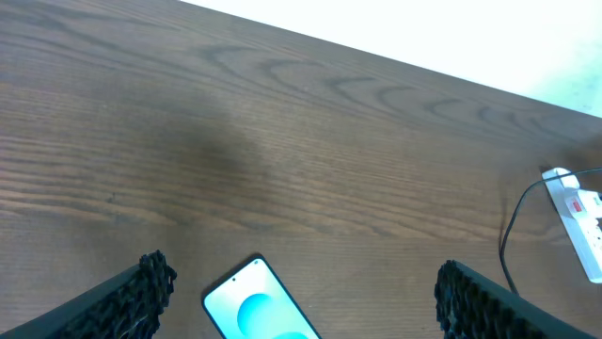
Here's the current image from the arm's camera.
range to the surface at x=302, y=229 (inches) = 15
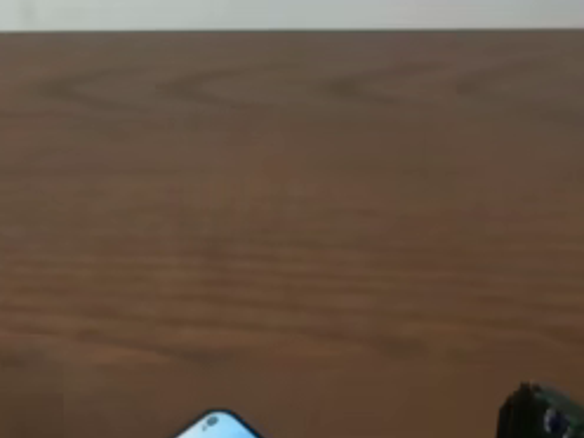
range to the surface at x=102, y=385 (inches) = 12
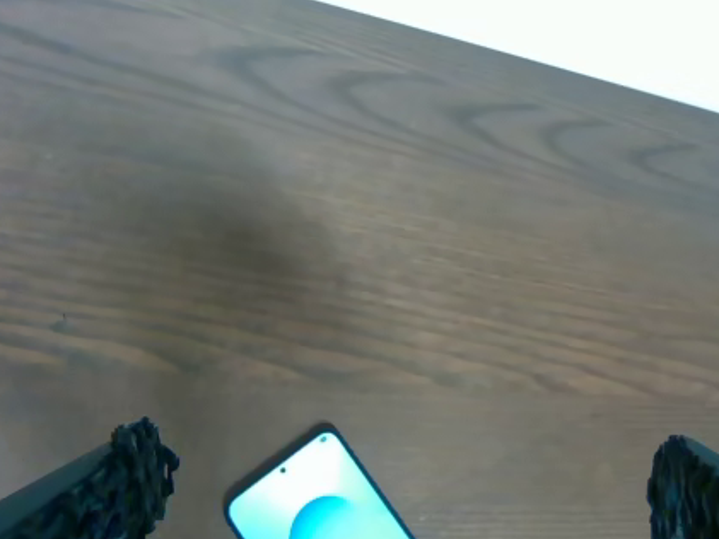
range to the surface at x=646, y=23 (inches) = 21
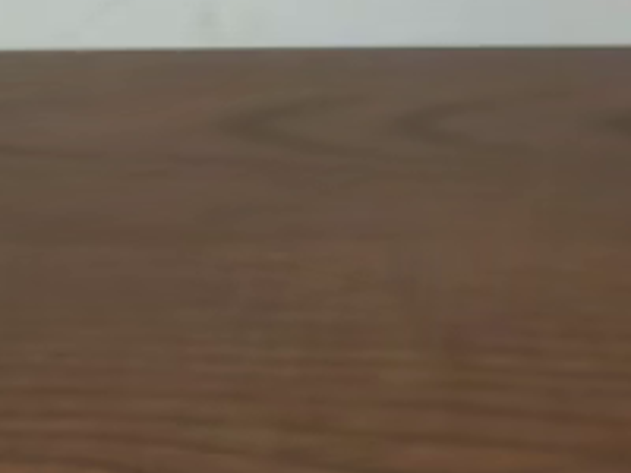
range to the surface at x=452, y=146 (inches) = 20
